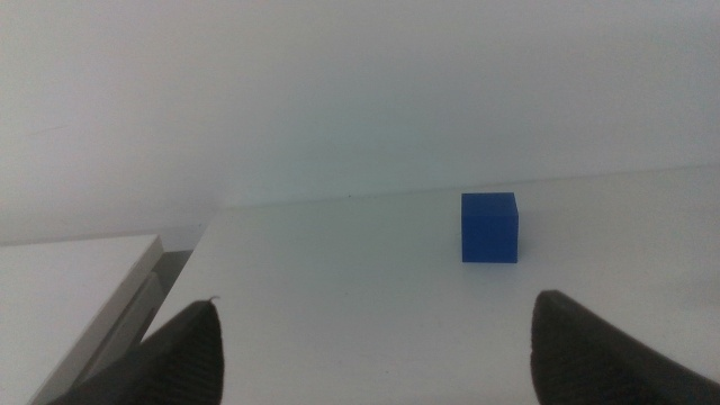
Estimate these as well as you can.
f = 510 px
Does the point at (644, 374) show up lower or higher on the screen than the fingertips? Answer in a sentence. In the image, the point at (644, 374) appears lower than the fingertips.
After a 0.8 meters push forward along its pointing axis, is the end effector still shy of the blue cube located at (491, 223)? nope
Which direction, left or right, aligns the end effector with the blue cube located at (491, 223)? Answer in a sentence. Relative to the gripper, the blue cube located at (491, 223) is on the right.
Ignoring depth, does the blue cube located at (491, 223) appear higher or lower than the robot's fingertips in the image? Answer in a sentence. In the image, the blue cube located at (491, 223) appears higher than the robot's fingertips.
